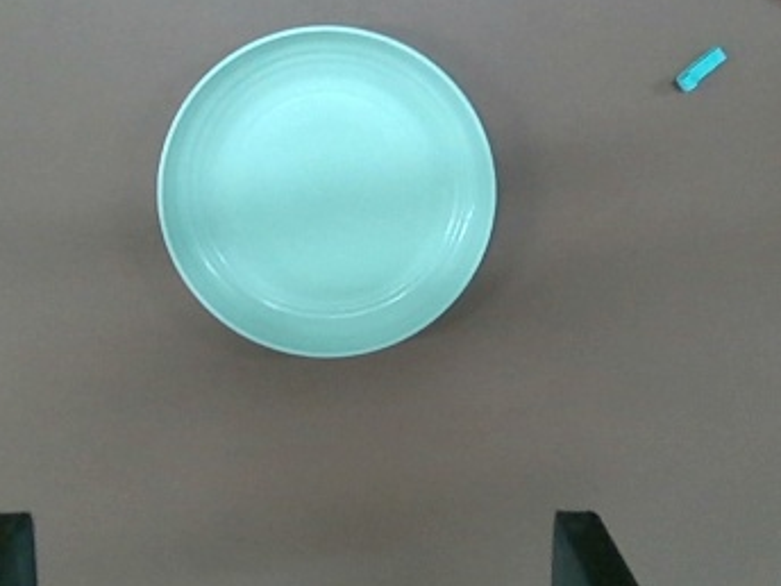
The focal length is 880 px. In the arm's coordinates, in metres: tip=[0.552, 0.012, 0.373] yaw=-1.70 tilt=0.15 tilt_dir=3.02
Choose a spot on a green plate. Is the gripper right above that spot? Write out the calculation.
Green plate: pixel (328, 180)
Spot straight below the gripper: (333, 158)
Error right in the picture ~ -0.004 m
Error up in the picture ~ -0.014 m
Picture right, in the arm's axes = (cos(yaw), sin(yaw)) = (cos(-1.70), sin(-1.70)) = (-0.129, -0.992)
Picture up, in the arm's axes = (-sin(yaw), cos(yaw)) = (0.992, -0.129)
Move = error right * picture right + error up * picture up = -0.004 * (-0.129, -0.992) + (-0.014) * (0.992, -0.129) = (-0.013, 0.006) m
Goal = tip + move = (0.552, 0.012) + (-0.013, 0.006) = (0.539, 0.018) m
Distance to move = sqrt((-0.013)**2 + 0.006**2) = 0.014 m
Lined up (within 0.02 m)? 0.014 < 0.02, so yes
